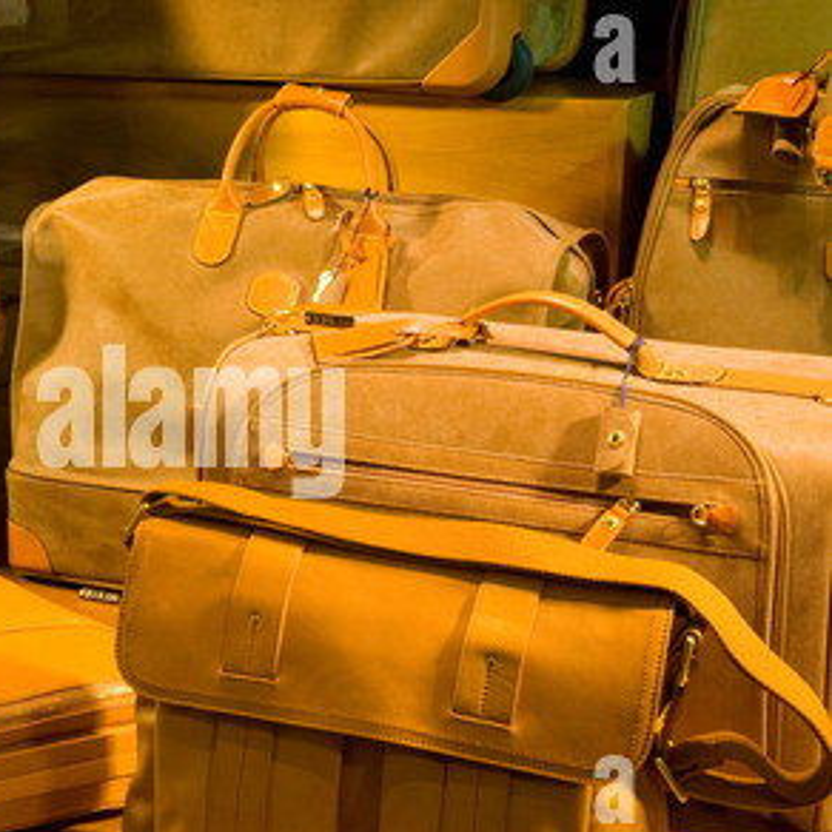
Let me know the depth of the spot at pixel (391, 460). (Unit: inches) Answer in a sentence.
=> The range from the camera to the spot at pixel (391, 460) is 88.2 in.
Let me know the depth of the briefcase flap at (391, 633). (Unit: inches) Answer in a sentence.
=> The range from the camera to the briefcase flap at (391, 633) is 78.3 in.
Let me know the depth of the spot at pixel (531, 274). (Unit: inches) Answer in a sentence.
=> The range from the camera to the spot at pixel (531, 274) is 94.9 in.
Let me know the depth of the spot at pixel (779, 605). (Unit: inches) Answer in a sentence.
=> The range from the camera to the spot at pixel (779, 605) is 83.4 in.
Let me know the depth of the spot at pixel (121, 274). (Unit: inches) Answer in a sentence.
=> The range from the camera to the spot at pixel (121, 274) is 101.0 in.
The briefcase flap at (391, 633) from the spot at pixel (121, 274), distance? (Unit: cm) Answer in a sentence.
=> The estimated distance from the spot at pixel (121, 274) to the briefcase flap at (391, 633) is 67.6 cm.
